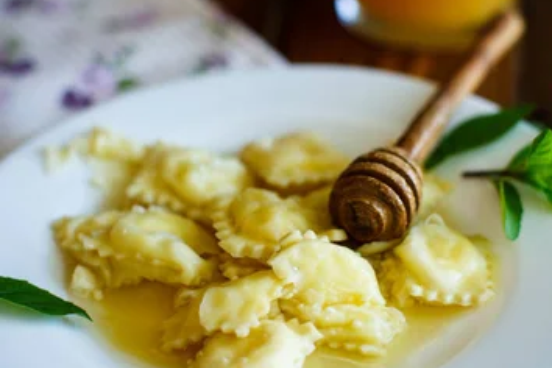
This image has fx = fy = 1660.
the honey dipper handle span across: 0.9 cm.
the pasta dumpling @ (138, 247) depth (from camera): 48.9 cm.
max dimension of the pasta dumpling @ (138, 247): 4.8 cm.
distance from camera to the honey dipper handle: 56.4 cm.
